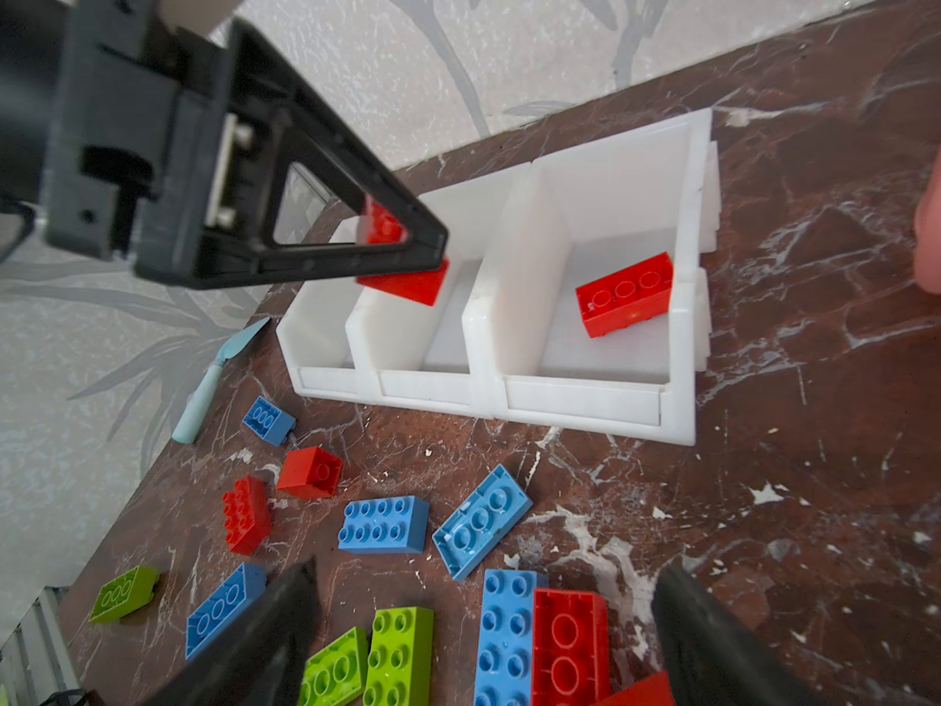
Operator: Viewed from the camera, which direction does the red lego at <625, 297> move if it trades places with the lime green brick at <390, 655>: right or left?
Robot: Left.
Operator: Hit the blue lego at <244, 584> sideways toward the nearest side edge of the frame. Which way is that, left or right?
Robot: Left.
Operator: To keep the blue brick at <496, 506> from colliding with the blue lego at <244, 584>, which sideways direction in the image should it not be moved, left or right?
Robot: Left.
Operator: If the photo were rotated 90 degrees clockwise, which would be further right: the blue brick at <496, 506> or the red lego at <625, 297>?
Robot: The red lego.
Operator: Reading the photo as a north-up map, which of the red lego at <625, 297> or the lime green brick at <390, 655> would you reach first when walking in from its northern edge?
Robot: The red lego.
Operator: If only the left half of the picture were kept, would the red lego at <625, 297> be cropped out?
Robot: Yes.
